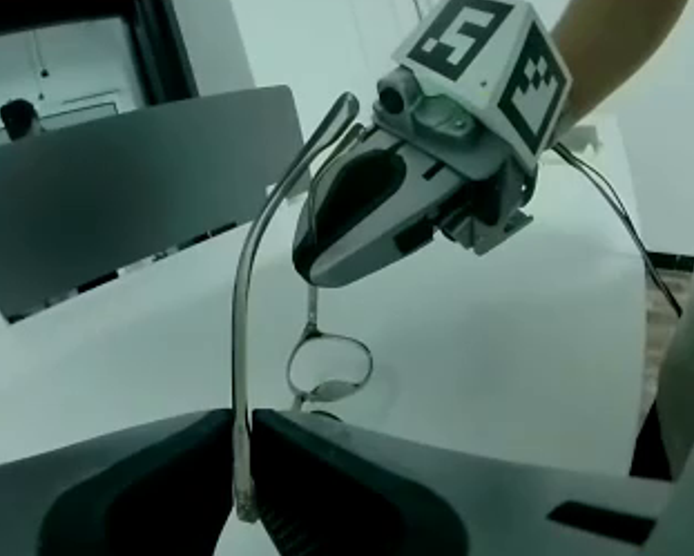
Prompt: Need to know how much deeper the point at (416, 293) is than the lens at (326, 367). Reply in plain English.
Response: My estimate is 85 millimetres.

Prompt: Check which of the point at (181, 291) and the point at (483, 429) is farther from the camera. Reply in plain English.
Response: The point at (181, 291) is deeper.

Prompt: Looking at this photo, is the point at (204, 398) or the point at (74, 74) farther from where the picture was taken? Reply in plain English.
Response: That would be the point at (74, 74).

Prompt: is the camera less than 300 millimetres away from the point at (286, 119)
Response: no

